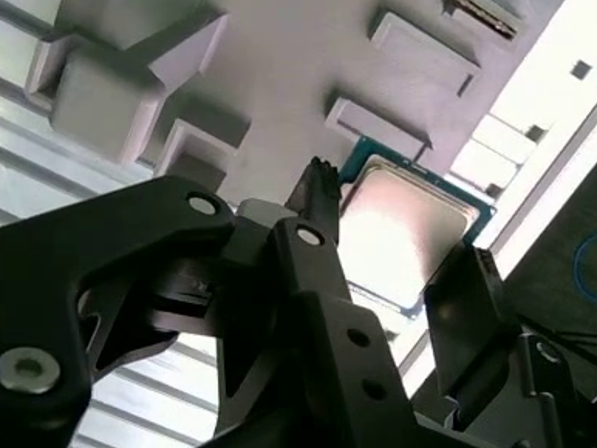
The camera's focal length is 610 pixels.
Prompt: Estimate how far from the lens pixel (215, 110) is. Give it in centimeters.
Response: 34.1 centimeters

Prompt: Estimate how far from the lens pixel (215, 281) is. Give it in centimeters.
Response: 11.0 centimeters

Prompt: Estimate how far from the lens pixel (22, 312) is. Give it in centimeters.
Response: 7.5 centimeters

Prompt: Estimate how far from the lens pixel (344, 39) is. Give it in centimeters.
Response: 31.9 centimeters

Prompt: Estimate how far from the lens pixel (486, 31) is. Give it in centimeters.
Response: 30.4 centimeters

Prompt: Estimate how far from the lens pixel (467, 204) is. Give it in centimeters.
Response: 15.4 centimeters

